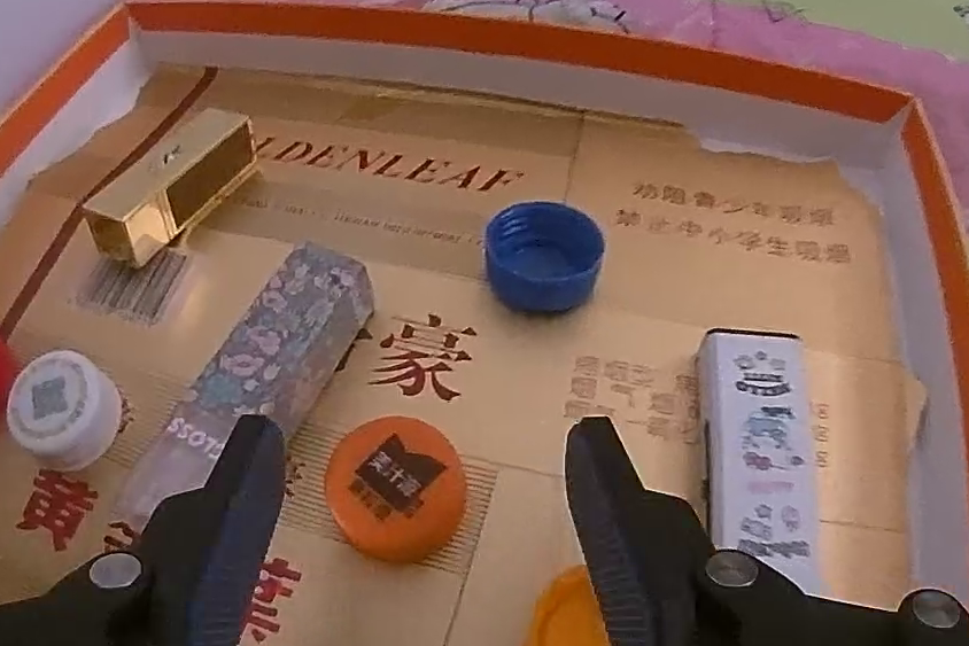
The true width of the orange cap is 1.1 inches.
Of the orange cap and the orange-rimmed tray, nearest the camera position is the orange cap.
